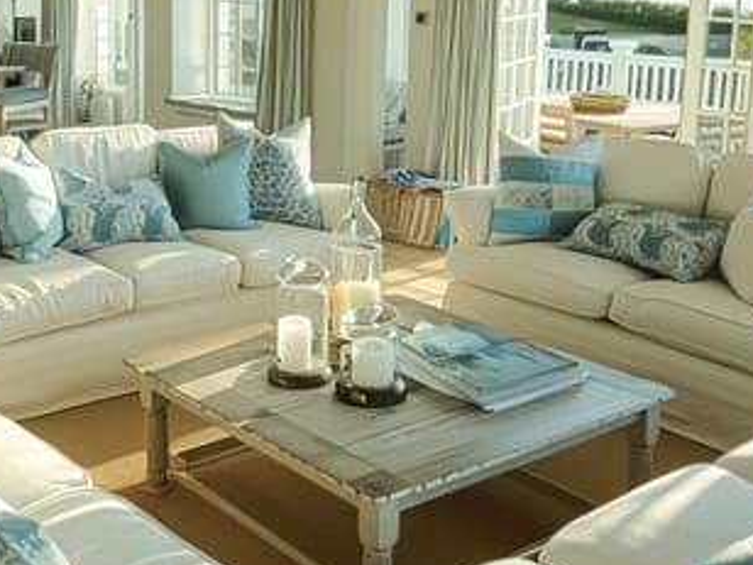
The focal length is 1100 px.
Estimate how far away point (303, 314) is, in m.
3.15
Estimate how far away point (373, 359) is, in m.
2.98
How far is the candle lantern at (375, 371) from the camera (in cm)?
297.9
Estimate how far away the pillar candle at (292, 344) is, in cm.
311.5
